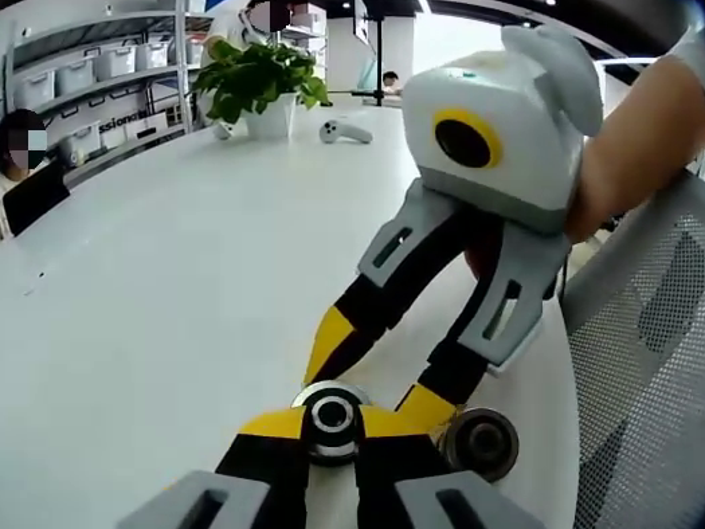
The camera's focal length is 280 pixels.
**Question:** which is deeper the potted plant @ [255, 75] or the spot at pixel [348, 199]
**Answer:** Comparing the spot at pixel [348, 199] and the potted plant @ [255, 75], the more distant object is the potted plant @ [255, 75].

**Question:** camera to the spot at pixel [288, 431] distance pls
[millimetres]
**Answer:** The camera sees the spot at pixel [288, 431] at a depth of 82 millimetres.

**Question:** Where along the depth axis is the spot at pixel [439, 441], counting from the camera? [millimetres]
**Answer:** The camera sees the spot at pixel [439, 441] at a depth of 119 millimetres.

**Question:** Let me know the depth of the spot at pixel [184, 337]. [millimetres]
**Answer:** The spot at pixel [184, 337] sits 173 millimetres from the camera.

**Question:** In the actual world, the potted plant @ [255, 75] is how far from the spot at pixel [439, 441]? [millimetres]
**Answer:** From the potted plant @ [255, 75] to the spot at pixel [439, 441] it is 764 millimetres.

